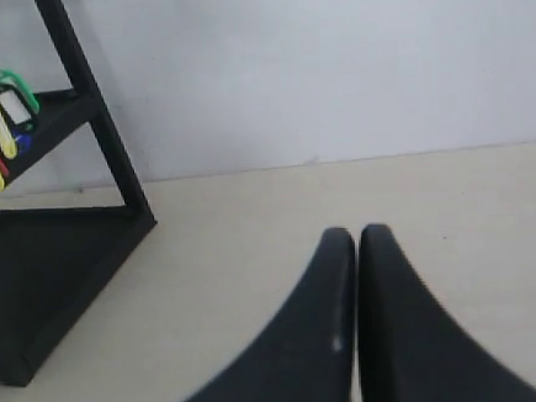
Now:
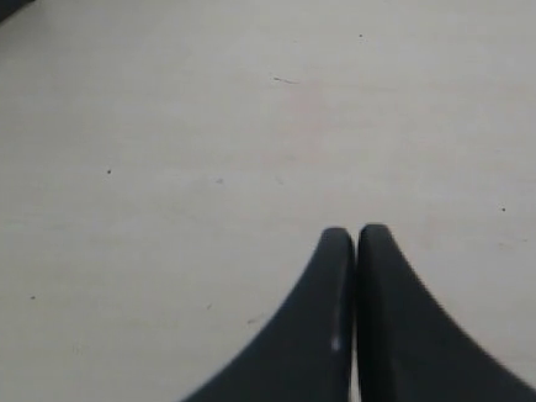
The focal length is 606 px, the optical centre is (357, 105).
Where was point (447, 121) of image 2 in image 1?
out of view
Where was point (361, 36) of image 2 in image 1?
[447, 245]
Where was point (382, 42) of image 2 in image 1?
[467, 250]
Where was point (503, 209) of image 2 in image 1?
out of view
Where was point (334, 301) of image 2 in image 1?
on the gripper
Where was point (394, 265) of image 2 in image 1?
on the gripper
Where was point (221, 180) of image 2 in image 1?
out of view
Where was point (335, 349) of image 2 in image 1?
on the gripper
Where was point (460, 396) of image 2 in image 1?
on the gripper
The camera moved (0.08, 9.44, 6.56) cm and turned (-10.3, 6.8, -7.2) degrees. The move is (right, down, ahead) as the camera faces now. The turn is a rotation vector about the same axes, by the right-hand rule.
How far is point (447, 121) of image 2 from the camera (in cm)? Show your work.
In image 1: out of view, so can't triangulate
Depth ≈ 43.7 cm
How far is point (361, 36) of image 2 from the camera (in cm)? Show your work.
In image 1: (447, 245)
Lens distortion: small
Without the rotation = (447, 245) rotated by (10.3, -6.8, 7.2) degrees = (362, 138)
Parallax in y = 138 - 36 = 102 px
Pixels from centre = 138 - 105 = 33 px
Depth = (focal length × move down - pixels from centre × move ahead) / parallax = (606 × 9.44 - 33 × 6.56) / 102 = (5720.64 - 216.48) / 102 = 5504.16 / 102 = 54.0 cm
